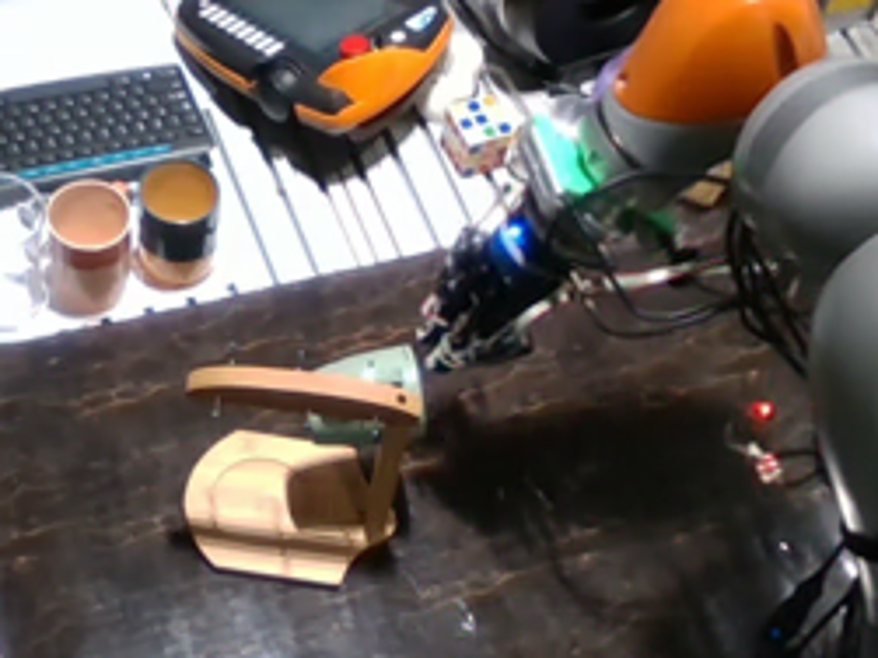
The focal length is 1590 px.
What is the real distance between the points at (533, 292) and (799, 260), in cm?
33.6
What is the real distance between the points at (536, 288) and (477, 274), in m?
0.07
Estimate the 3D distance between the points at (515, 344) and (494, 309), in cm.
4.1
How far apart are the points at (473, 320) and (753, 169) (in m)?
0.37
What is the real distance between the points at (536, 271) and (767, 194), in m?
0.31
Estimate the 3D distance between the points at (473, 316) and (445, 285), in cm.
5.8
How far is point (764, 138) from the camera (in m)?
1.02
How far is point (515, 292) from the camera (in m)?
1.33
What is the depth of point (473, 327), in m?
1.36
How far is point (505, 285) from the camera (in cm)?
134.5
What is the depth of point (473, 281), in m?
1.37
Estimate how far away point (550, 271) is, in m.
1.30
